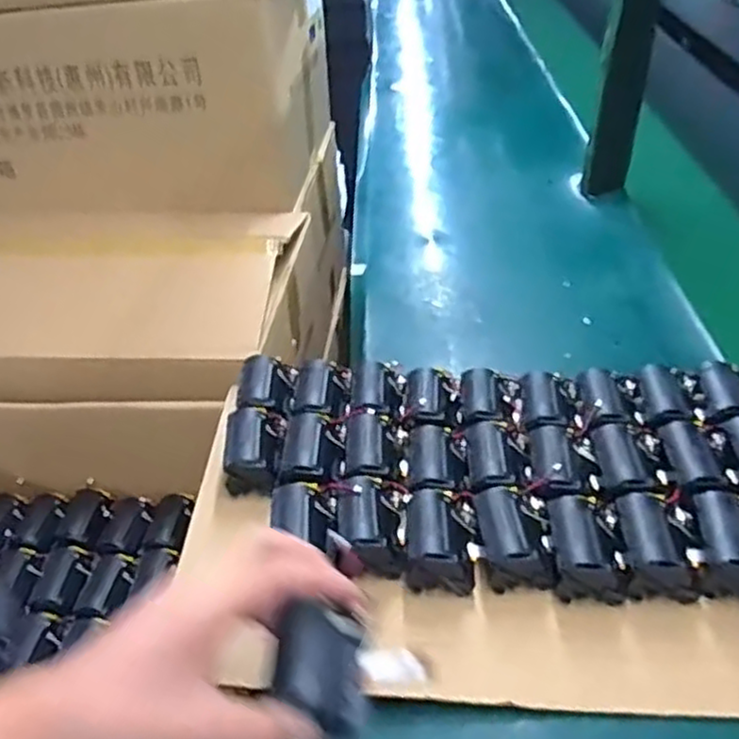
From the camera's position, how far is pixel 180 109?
2.751 feet

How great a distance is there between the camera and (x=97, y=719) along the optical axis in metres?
0.32

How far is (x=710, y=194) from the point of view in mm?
1140

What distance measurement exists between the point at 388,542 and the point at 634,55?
660 millimetres

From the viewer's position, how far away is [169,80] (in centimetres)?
81.7

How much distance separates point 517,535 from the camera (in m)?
0.52

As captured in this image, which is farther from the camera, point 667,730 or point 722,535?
point 722,535

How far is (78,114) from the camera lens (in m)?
0.84

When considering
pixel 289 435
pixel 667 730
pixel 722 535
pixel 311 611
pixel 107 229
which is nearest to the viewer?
pixel 311 611

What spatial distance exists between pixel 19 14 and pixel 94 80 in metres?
0.10

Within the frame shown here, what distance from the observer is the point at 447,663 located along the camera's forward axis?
47.6cm

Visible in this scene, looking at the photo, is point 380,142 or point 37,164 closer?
point 37,164

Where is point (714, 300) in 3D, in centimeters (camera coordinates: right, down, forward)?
(49.2, -9.8, 109.2)

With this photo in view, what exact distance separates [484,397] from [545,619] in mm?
197

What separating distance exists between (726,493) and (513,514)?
15.1 centimetres

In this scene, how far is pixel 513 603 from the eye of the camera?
514 mm

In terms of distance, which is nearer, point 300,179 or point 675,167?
point 300,179

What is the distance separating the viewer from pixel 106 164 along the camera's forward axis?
893mm

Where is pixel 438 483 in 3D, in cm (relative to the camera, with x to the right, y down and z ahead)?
(5.1, 8.6, 55.7)

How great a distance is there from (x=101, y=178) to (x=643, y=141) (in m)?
0.85

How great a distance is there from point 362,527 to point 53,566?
1.173ft

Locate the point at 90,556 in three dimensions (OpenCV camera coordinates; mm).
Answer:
(-274, 184, 697)

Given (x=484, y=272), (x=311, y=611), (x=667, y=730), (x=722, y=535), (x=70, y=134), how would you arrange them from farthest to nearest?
(x=484, y=272) > (x=70, y=134) > (x=722, y=535) > (x=667, y=730) > (x=311, y=611)
